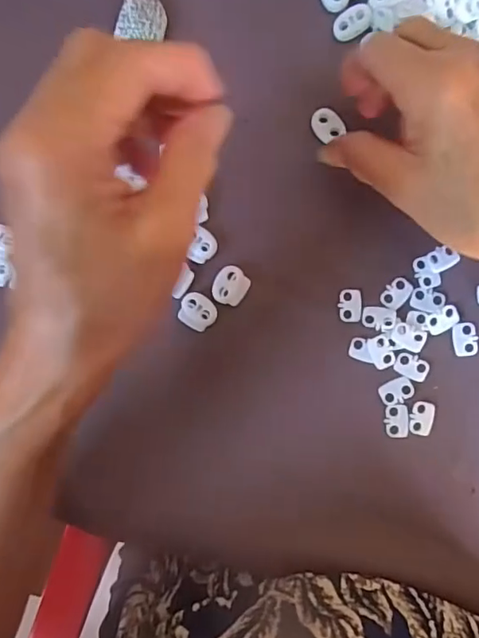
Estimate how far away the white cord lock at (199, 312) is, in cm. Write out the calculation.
Edge pixels: (181, 300), (214, 322)
Actual size ~ 2.3 cm
Size in pixels = sqrt((214 - 181)**2 + (322 - 300)**2) = 40 px
Focal length ~ 500 px
Distance = focal length * actual size / size in pixels = 500 * 2.3 / 40 = 28.8 cm
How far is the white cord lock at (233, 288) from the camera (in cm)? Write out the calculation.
Edge pixels: (241, 269), (219, 303)
Actual size ~ 2.3 cm
Size in pixels = sqrt((241 - 219)**2 + (303 - 269)**2) = 40 px
Distance = focal length * actual size / size in pixels = 500 * 2.3 / 40 = 28.8 cm
